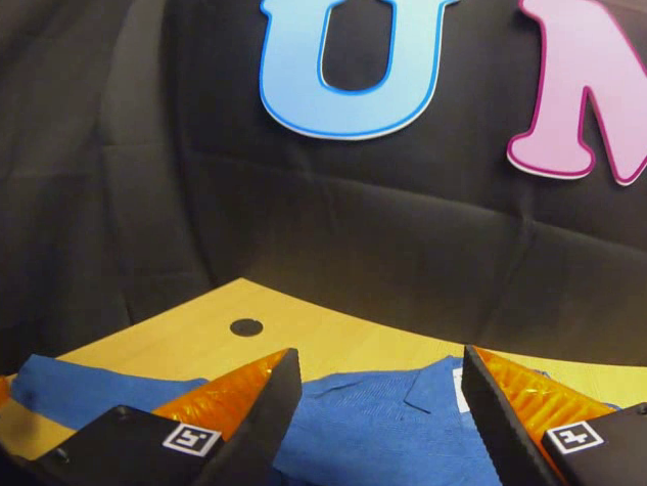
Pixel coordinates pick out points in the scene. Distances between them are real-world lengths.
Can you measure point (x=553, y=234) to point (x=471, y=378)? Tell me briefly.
They're about 13.7 inches apart.
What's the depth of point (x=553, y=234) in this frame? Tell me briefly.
Estimated at 14.2 inches.
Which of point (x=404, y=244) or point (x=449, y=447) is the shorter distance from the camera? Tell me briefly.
Point (x=449, y=447) is closer to the camera.
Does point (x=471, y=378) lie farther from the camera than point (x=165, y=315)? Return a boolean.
False
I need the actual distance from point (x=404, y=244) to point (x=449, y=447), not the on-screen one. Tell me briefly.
Around 12.9 inches, point to point.
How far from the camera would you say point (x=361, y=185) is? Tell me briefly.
Its depth is about 18.9 inches.
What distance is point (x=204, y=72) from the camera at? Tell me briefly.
About 19.6 inches from the camera.
